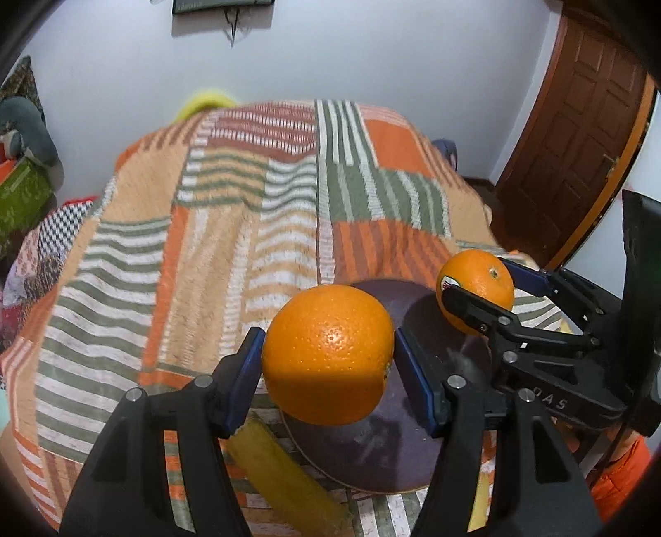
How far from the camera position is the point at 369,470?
141 millimetres

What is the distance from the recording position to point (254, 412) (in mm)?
160

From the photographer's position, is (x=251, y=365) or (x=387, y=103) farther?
(x=387, y=103)

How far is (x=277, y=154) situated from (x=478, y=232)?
1.194ft

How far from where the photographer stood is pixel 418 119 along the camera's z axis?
123.0cm

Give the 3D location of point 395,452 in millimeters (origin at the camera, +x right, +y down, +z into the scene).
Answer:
(49, 145, 155)

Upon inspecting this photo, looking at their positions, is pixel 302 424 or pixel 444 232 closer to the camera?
pixel 302 424

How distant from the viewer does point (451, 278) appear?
0.158 meters

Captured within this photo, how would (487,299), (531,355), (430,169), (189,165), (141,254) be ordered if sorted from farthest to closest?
(430,169) > (189,165) > (141,254) > (487,299) > (531,355)

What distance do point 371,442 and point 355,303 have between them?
13.3cm

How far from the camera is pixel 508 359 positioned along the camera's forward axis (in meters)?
0.088

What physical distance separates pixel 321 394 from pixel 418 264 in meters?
0.239

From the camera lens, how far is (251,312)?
0.699ft

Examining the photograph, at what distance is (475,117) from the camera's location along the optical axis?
129.0 cm

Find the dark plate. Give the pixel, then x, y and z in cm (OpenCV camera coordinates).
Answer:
(372, 458), at (3.0, 14.5, 14.9)

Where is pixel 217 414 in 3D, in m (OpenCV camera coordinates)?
(-0.035, 0.045, 0.062)

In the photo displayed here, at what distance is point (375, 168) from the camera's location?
0.381 meters

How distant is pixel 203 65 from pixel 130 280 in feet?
3.328

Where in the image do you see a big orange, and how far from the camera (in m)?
(328, 355), 0.089 m
